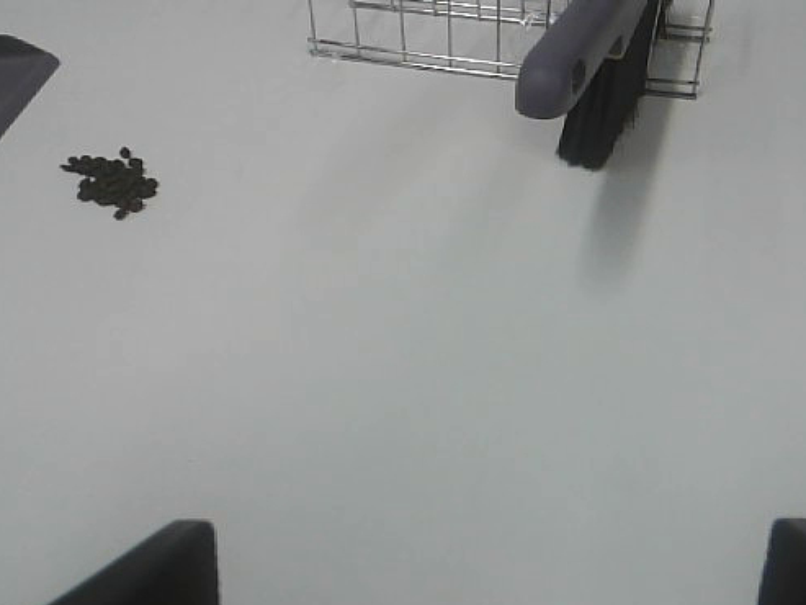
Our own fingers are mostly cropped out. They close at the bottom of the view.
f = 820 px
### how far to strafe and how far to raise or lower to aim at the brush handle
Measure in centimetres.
right 5.5cm, up 8.0cm

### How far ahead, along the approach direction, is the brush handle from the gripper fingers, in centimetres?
31.7cm

